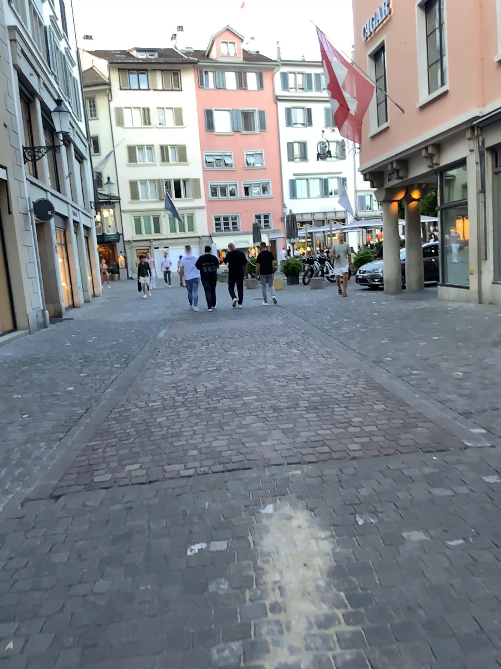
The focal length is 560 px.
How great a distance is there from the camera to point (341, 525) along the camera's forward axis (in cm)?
253

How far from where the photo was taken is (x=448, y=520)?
250 centimetres

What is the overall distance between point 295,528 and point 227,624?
0.70 m

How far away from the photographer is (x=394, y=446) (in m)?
3.51

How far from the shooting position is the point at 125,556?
2.45 metres

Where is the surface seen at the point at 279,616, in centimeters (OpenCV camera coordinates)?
(10, 100, 192)

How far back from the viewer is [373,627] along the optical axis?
6.01ft

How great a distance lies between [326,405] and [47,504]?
2.33 meters

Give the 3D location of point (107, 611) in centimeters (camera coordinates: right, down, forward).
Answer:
(-53, 105, 207)

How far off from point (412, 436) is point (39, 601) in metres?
2.44

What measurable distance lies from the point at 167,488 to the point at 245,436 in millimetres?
940

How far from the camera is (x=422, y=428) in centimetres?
382

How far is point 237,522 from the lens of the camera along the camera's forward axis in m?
2.64

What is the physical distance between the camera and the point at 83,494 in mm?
3217

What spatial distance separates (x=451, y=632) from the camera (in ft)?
5.85

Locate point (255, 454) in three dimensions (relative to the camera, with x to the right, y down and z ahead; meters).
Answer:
(0.04, 0.82, 3.57)
